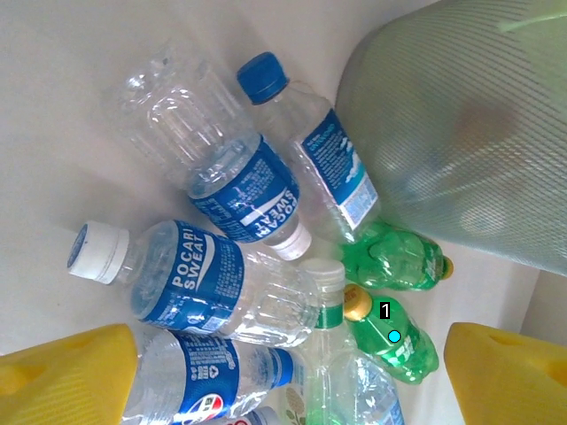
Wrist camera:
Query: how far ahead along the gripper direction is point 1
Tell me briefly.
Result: Approximately 176 mm.
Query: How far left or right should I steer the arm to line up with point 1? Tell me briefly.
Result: About 102 mm right, I think.
